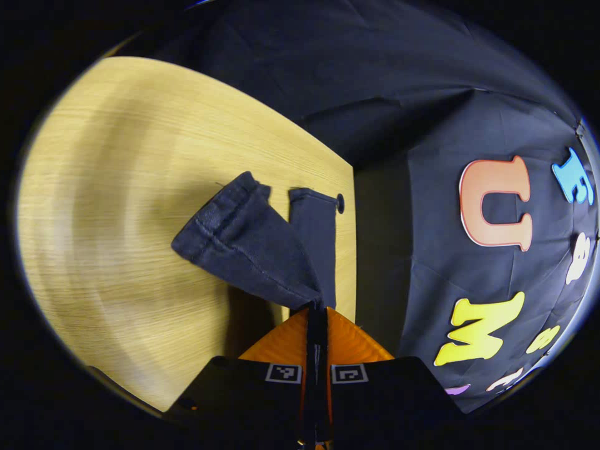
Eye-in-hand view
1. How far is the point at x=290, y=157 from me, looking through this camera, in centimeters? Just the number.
30.5
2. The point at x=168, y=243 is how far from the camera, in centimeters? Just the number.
14.6
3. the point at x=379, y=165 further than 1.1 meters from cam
nope
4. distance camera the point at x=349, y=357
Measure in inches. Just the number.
2.9
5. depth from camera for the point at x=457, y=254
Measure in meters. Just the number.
0.430
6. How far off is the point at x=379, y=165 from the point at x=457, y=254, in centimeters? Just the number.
38.2
